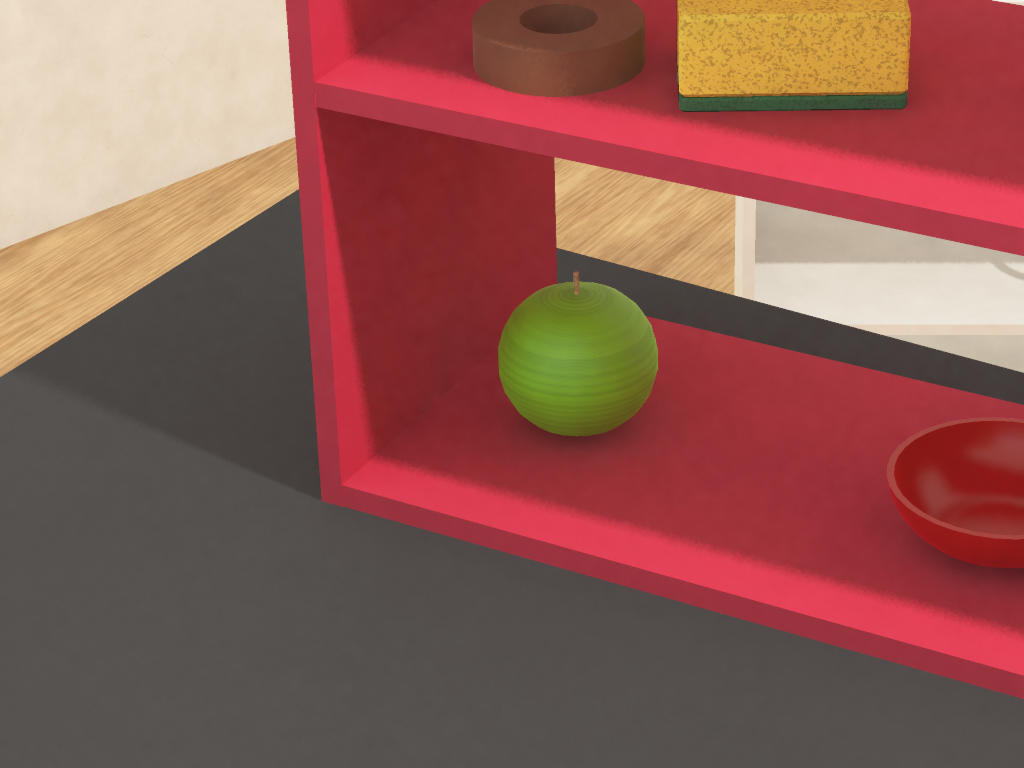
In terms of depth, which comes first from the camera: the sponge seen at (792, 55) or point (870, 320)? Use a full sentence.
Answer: Looking at the sponge seen at (792, 55) and point (870, 320), what sits nearer the lens is the sponge seen at (792, 55).
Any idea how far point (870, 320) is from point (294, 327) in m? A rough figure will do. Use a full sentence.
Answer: Measured point to point, point (870, 320) and point (294, 327) are 0.9 metres apart.
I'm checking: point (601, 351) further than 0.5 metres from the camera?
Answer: Yes
